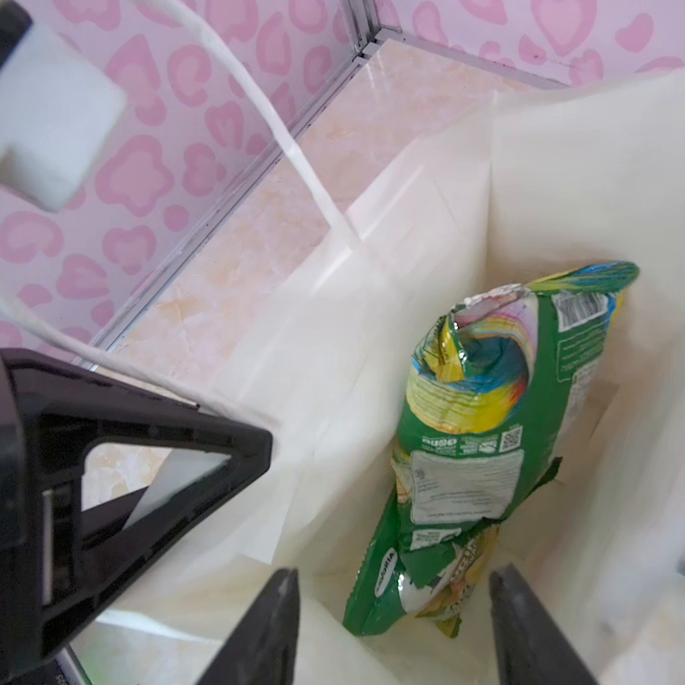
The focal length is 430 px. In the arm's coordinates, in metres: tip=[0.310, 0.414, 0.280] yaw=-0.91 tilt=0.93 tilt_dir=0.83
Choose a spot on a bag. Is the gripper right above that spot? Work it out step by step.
Bag: pixel (632, 193)
Where the gripper would land: (458, 578)
Gap right in the picture ≈ 0.092 m
Gap up in the picture ≈ 0.139 m
Picture right, in the arm's axes = (cos(yaw), sin(yaw)) = (cos(-0.91), sin(-0.91)) = (0.614, -0.790)
Picture up, in the arm's axes = (-sin(yaw), cos(yaw)) = (0.790, 0.614)
Move = gap right × picture right + gap up × picture up = 0.092 × (0.614, -0.790) + 0.139 × (0.790, 0.614) = (0.166, 0.013) m
Target = tip + move = (0.310, 0.414) + (0.166, 0.013) = (0.476, 0.427) m
Distance to move = √(0.166² + 0.013²) = 0.167 m
Lined up (within 0.02 m)? 0.167 ≥ 0.02, so no
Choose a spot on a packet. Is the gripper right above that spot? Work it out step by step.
Packet: pixel (507, 356)
Where the gripper would land: (458, 578)
Gap right in the picture ≈ 0.035 m
Gap up in the picture ≈ 0.084 m
Picture right, in the arm's axes = (cos(yaw), sin(yaw)) = (cos(-0.91), sin(-0.91)) = (0.614, -0.790)
Picture up, in the arm's axes = (-sin(yaw), cos(yaw)) = (0.790, 0.614)
Move = gap right × picture right + gap up × picture up = 0.035 × (0.614, -0.790) + 0.084 × (0.790, 0.614) = (0.088, 0.024) m
Target = tip + move = (0.310, 0.414) + (0.088, 0.024) = (0.398, 0.438) m
Distance to move = √(0.088² + 0.024²) = 0.091 m
Lined up (within 0.02 m)? 0.091 ≥ 0.02, so no
